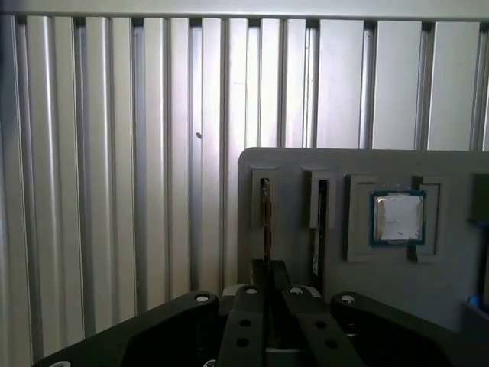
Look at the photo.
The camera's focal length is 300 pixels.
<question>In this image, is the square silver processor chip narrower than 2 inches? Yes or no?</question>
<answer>Yes</answer>
